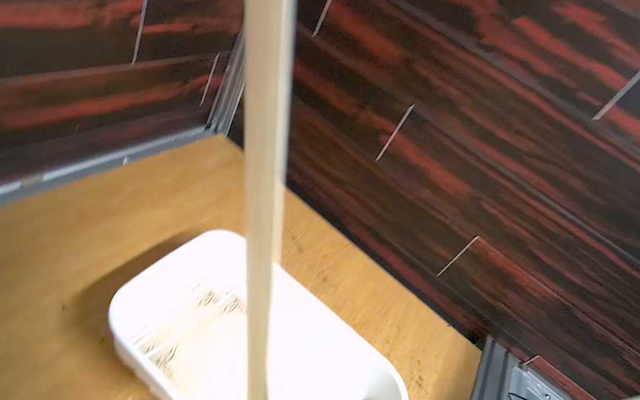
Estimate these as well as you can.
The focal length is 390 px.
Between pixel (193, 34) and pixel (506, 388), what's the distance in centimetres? approx 79.0cm
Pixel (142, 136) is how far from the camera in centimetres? It's about 71.6cm away.
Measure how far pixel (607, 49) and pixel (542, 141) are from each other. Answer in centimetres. I'd say 12.3cm.
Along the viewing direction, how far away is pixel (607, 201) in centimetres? Maybe 67.7cm.
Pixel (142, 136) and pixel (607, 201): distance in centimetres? Roughly 76.3cm.
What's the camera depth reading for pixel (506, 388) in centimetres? Pixel (506, 388) sits about 71.7cm away.
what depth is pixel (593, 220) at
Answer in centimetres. Roughly 69.1cm.
